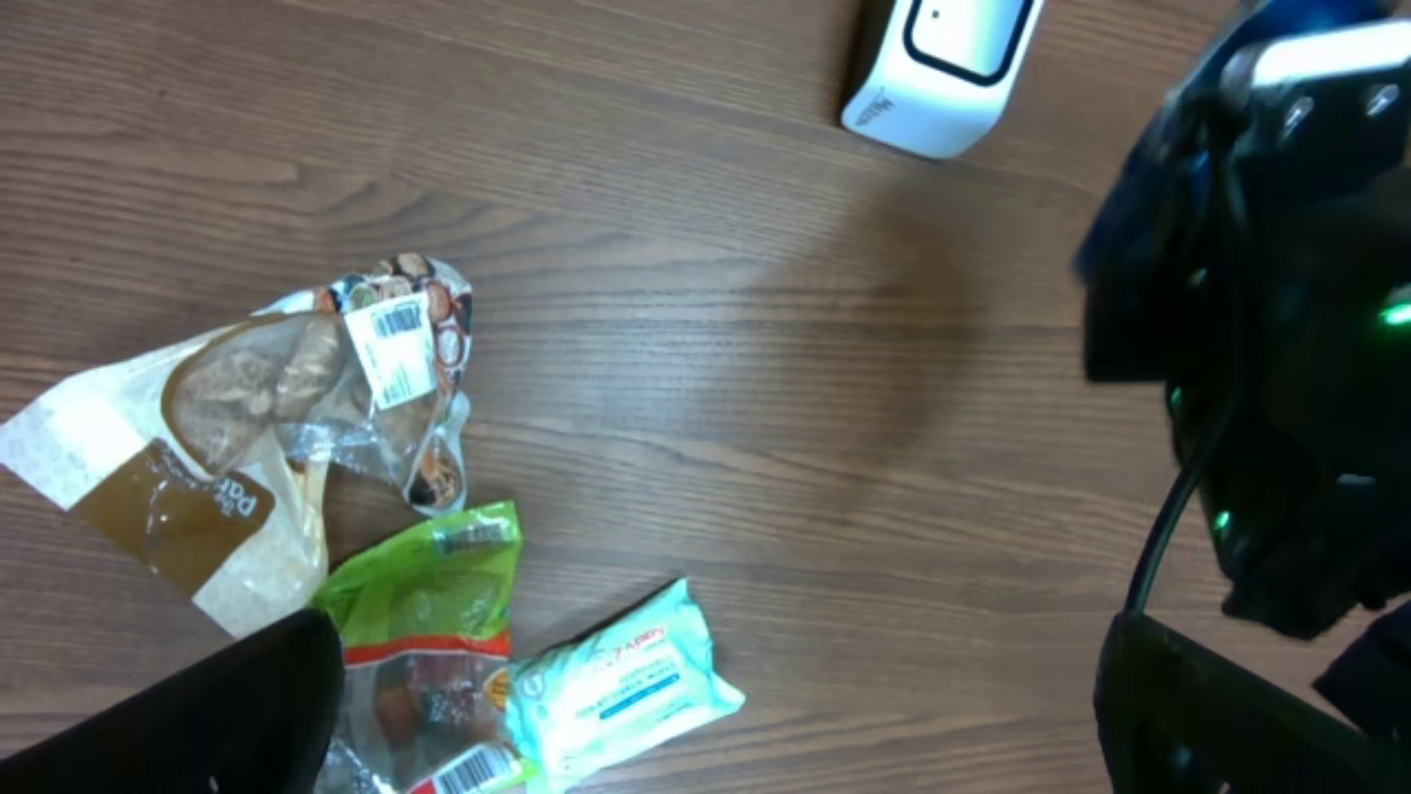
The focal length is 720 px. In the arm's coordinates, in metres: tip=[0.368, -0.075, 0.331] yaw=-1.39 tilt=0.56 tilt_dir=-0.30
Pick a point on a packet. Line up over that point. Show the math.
Packet: pixel (620, 691)
Where the gripper would land: (544, 475)
Offset right in the picture ≈ 0.042 m
Offset up in the picture ≈ -0.120 m
Picture right, in the arm's axes = (cos(yaw), sin(yaw)) = (cos(-1.39), sin(-1.39)) = (0.180, -0.984)
Picture up, in the arm's axes = (-sin(yaw), cos(yaw)) = (0.984, 0.180)
Move = offset right × picture right + offset up × picture up = 0.042 × (0.180, -0.984) + (-0.120) × (0.984, 0.180) = (-0.111, -0.063) m
New position = tip + move = (0.368, -0.075) + (-0.111, -0.063) = (0.257, -0.138) m
Distance to move = √((-0.111)² + (-0.063)²) = 0.128 m
Lined up already (within 0.02 m)? 0.128 ≥ 0.02, so no
